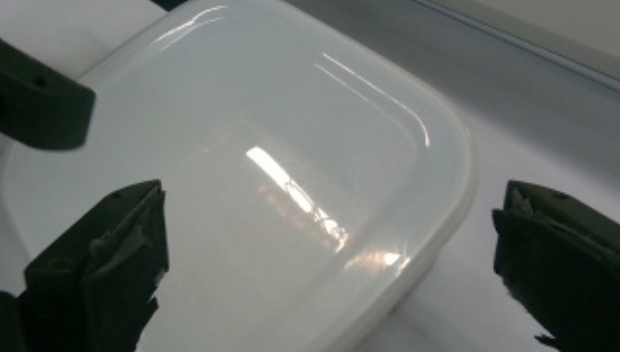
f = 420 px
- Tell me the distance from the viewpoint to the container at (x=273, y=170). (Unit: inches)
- 7.5 inches
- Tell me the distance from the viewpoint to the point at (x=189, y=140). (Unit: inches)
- 8.2 inches
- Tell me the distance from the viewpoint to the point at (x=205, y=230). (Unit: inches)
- 7.1 inches
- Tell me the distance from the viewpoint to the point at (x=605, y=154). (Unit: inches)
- 6.8 inches
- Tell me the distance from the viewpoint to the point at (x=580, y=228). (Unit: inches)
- 2.9 inches
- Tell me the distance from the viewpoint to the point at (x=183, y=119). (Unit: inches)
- 8.4 inches
